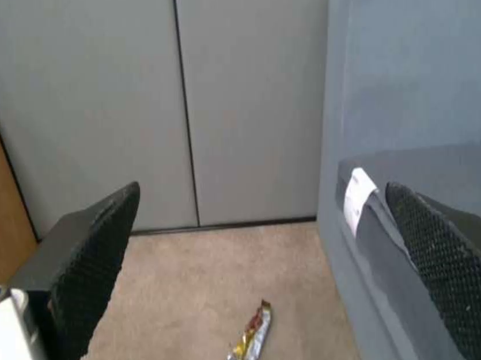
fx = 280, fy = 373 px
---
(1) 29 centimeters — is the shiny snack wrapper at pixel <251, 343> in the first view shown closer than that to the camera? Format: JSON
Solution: {"value": false}
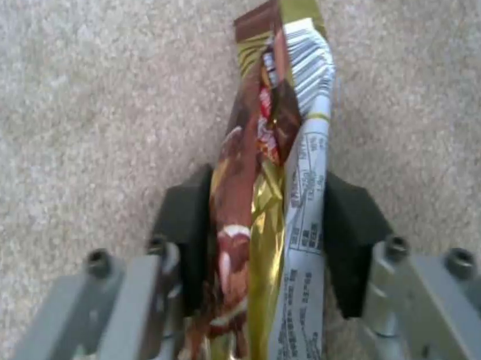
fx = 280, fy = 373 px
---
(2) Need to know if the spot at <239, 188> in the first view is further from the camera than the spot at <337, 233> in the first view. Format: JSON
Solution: {"value": true}
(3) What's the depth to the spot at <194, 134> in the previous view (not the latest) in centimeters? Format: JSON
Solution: {"value_cm": 85.1}
